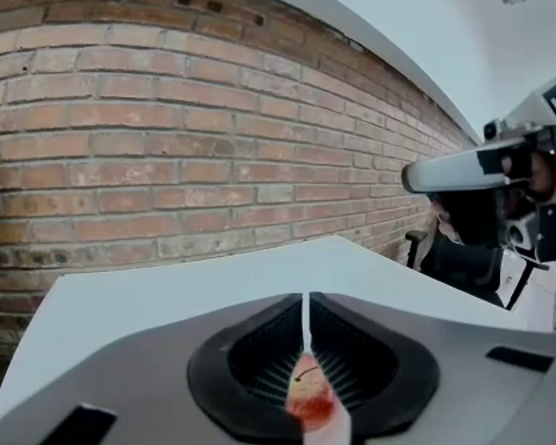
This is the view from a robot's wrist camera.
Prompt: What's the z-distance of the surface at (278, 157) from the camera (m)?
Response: around 0.511 m

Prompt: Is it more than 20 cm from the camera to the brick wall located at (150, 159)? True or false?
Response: true

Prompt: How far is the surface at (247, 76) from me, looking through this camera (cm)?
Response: around 41.0 cm

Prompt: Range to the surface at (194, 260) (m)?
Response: around 0.481 m

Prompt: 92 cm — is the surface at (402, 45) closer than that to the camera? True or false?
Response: true

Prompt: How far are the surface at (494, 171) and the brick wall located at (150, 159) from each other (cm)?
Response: around 51.2 cm

